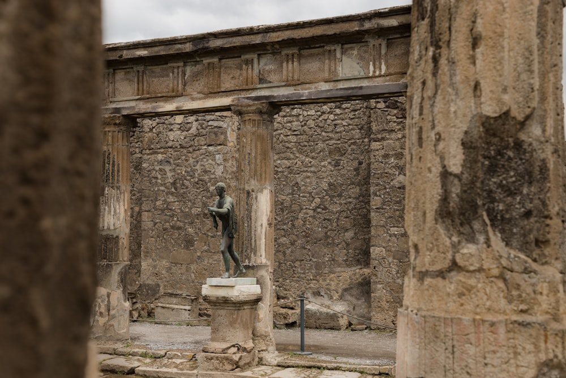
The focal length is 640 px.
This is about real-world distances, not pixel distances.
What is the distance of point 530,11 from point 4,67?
3042 mm

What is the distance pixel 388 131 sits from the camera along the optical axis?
10.4 meters

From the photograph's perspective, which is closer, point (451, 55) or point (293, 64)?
point (451, 55)

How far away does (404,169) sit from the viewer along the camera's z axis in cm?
1019

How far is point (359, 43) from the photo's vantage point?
7824 mm

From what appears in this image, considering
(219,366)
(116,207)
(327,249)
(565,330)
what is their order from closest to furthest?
(565,330), (219,366), (116,207), (327,249)

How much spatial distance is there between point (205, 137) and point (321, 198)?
242cm

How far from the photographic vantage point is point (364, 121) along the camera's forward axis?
10758 millimetres

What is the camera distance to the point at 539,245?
330 centimetres

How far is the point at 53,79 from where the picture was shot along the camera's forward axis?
1.08 metres

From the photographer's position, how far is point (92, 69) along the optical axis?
119cm

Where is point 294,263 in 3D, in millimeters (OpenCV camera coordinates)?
(191, 1284, 11125)

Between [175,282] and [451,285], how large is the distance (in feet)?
29.6

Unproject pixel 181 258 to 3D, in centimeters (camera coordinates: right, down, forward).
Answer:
(-187, 128, 1180)

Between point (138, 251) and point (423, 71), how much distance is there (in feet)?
31.2

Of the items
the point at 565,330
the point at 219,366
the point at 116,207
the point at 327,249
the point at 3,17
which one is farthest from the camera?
the point at 327,249

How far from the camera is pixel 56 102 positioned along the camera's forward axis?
3.57ft

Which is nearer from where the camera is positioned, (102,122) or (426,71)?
(426,71)

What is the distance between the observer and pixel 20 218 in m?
1.04

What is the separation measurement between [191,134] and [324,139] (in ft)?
8.29

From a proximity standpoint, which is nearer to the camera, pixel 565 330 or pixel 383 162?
pixel 565 330

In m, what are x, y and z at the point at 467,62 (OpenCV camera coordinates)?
(0.97, -0.67, 3.39)

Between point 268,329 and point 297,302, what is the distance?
3228 mm
